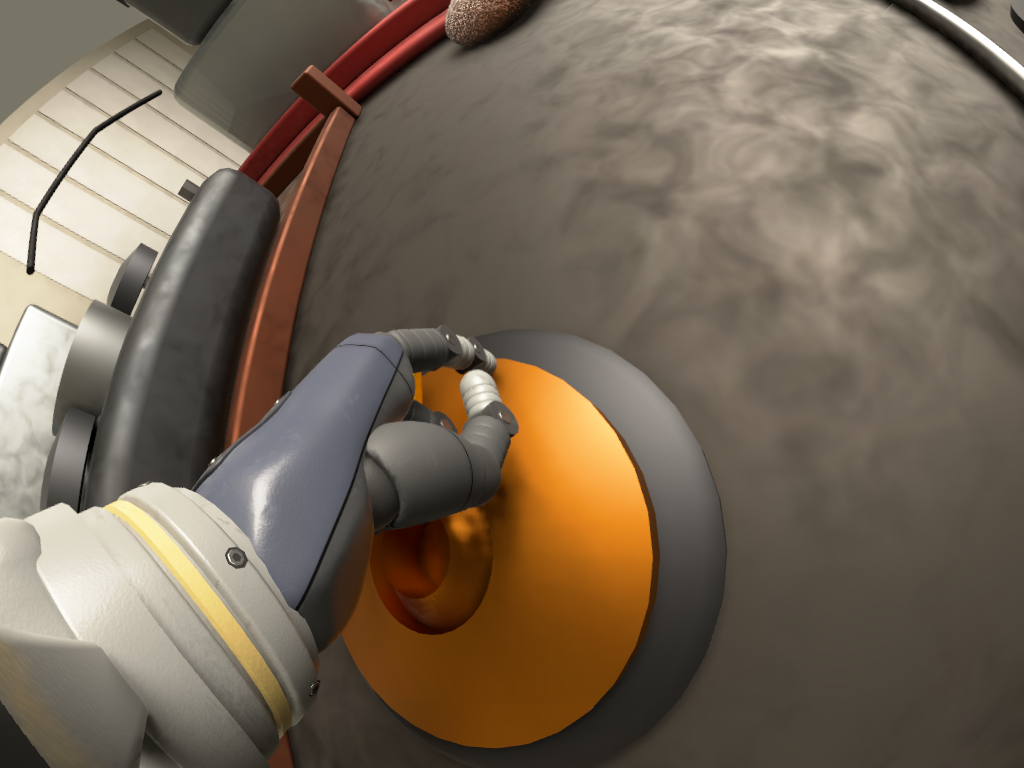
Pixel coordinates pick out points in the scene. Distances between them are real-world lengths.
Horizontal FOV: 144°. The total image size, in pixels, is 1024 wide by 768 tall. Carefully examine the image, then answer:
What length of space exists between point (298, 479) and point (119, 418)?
0.526 meters

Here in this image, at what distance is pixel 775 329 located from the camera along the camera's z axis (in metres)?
0.186

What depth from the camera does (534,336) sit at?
0.250m

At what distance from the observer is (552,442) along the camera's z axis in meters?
0.192

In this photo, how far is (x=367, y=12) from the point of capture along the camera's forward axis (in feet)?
2.380

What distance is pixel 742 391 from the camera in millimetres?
187

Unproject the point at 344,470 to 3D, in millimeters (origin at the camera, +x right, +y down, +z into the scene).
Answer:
(-36, 19, 82)

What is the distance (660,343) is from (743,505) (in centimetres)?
10.0

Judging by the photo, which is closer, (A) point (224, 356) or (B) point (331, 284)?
(B) point (331, 284)

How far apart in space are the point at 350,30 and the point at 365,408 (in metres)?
1.238

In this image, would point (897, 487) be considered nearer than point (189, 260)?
Yes

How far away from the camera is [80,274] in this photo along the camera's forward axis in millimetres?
1203

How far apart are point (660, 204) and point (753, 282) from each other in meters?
0.091

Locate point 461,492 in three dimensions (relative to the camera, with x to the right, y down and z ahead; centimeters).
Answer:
(-1.4, 3.1, 11.3)

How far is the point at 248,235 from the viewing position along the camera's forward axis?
0.598 meters

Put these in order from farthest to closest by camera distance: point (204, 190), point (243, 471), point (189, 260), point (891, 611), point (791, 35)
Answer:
point (204, 190) → point (189, 260) → point (791, 35) → point (891, 611) → point (243, 471)

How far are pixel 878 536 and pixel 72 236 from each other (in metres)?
2.858

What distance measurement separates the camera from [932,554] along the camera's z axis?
10.4 cm

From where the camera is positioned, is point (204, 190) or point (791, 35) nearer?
point (791, 35)

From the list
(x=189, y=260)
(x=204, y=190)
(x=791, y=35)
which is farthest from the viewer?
(x=204, y=190)

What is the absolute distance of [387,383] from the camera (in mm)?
116

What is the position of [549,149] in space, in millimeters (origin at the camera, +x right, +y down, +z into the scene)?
(35, -219, 337)

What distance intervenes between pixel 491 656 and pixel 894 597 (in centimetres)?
19.4
